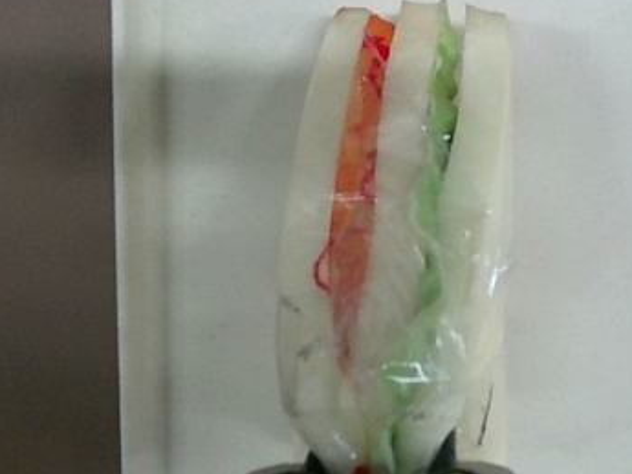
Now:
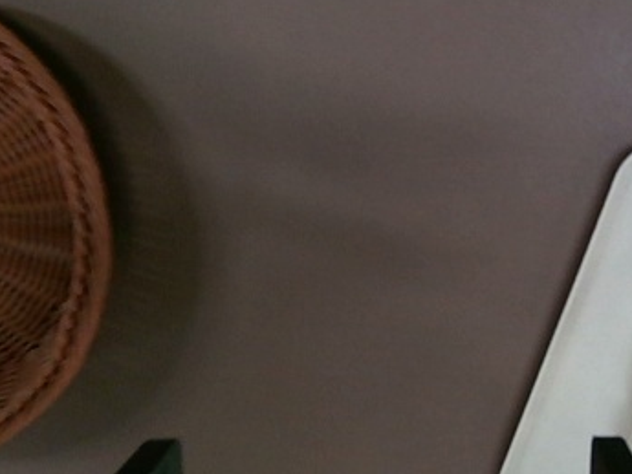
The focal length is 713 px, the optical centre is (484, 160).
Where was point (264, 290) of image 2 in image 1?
out of view
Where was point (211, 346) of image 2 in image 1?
out of view
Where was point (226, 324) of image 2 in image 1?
out of view
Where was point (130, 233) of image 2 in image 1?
out of view
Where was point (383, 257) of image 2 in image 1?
out of view
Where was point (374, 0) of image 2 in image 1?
out of view
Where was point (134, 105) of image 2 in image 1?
out of view
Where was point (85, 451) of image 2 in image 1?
out of view
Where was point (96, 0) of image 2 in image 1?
out of view
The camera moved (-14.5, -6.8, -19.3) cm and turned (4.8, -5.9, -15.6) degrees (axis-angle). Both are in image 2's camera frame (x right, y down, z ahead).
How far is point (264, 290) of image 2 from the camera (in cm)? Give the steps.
Match in image 1: out of view, so can't triangulate
Depth by eye: about 44.4 cm
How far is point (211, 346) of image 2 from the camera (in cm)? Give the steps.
Match in image 1: out of view, so can't triangulate
Depth by eye: about 45.1 cm
